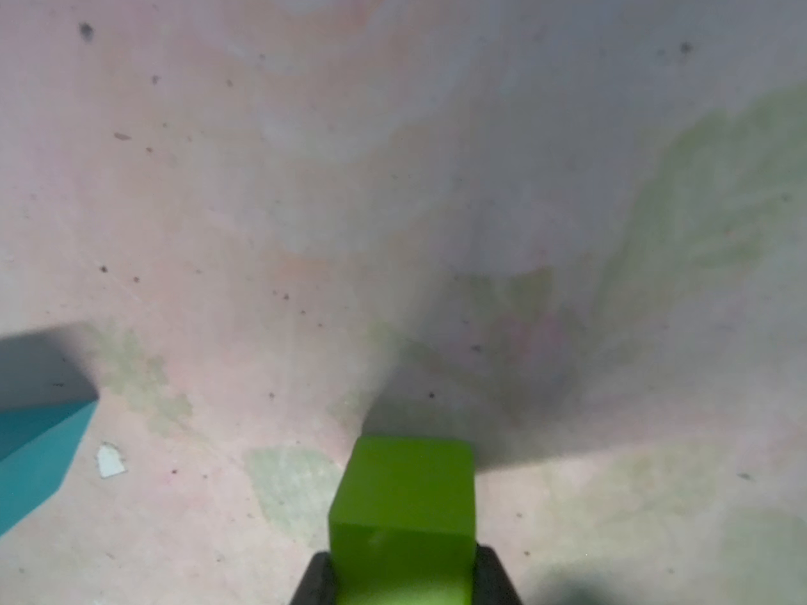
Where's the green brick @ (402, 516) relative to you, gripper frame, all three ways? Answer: 0.2 cm to the right; 1.6 cm up; 0.3 cm back
